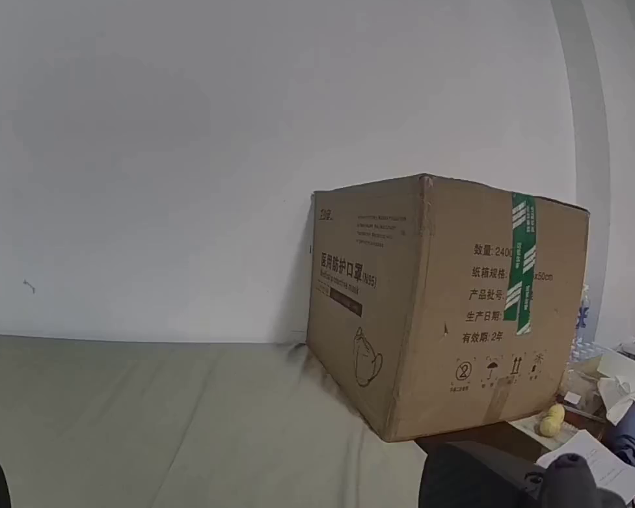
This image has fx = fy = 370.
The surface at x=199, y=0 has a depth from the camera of 1017 mm.
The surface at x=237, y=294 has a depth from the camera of 1156 mm.
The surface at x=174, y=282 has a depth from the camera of 1084 mm.
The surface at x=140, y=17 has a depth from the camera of 959 mm.
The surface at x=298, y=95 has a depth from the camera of 1156 mm.
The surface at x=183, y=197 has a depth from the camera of 1070 mm.
